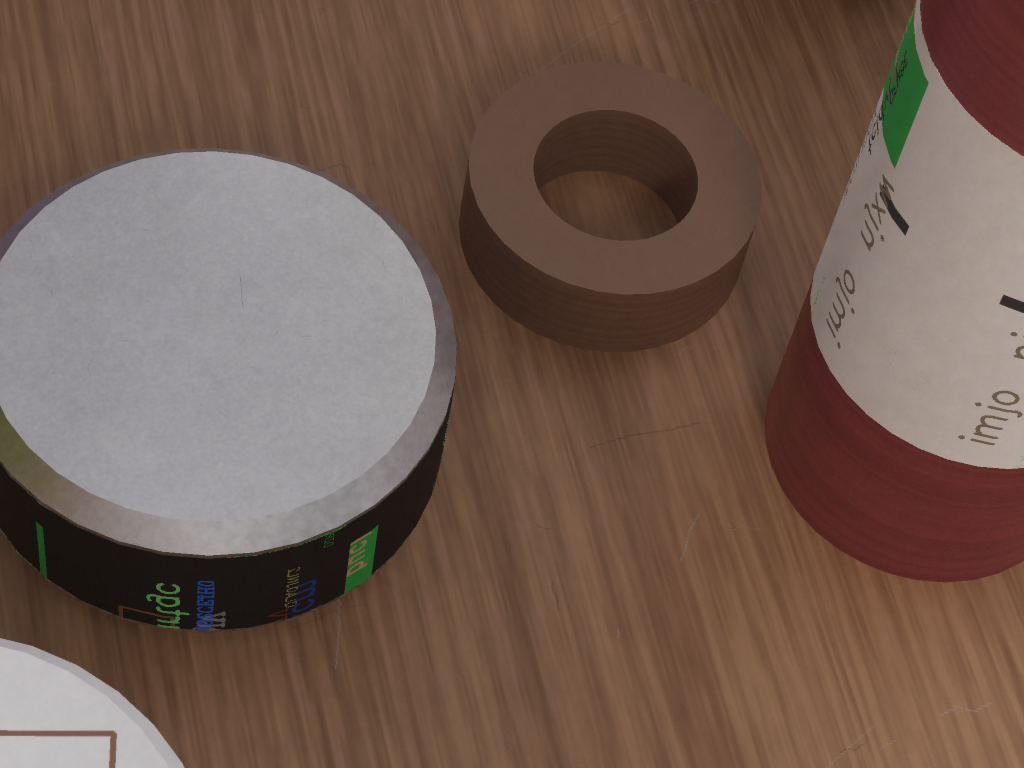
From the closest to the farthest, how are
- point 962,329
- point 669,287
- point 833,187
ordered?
point 962,329, point 669,287, point 833,187

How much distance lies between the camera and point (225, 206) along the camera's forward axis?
425 mm

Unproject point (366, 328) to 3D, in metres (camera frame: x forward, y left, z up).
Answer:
(0.414, 0.025, 0.010)

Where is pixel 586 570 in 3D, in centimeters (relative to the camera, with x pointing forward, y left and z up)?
(43.3, -1.3, -3.4)

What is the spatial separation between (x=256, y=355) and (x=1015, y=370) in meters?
0.126

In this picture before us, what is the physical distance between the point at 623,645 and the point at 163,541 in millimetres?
87

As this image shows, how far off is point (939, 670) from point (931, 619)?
0.010m

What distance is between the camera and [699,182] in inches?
18.18

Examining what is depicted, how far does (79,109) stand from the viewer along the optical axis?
1.569 feet

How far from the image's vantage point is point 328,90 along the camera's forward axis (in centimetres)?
48.8

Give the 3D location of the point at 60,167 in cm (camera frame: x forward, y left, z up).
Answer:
(47.0, 8.8, 4.2)

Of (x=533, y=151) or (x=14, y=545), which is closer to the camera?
(x=14, y=545)

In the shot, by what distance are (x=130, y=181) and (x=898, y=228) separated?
137 millimetres

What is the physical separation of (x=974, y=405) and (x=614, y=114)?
0.110 metres

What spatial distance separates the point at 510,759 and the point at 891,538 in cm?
8.0

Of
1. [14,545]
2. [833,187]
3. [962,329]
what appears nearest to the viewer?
[962,329]

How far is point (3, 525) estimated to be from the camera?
415mm

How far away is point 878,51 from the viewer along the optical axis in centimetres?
51.2

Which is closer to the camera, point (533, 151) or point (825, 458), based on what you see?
point (825, 458)

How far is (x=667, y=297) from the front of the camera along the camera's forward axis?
0.448m

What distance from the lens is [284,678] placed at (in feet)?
1.359

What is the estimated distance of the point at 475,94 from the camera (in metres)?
0.492
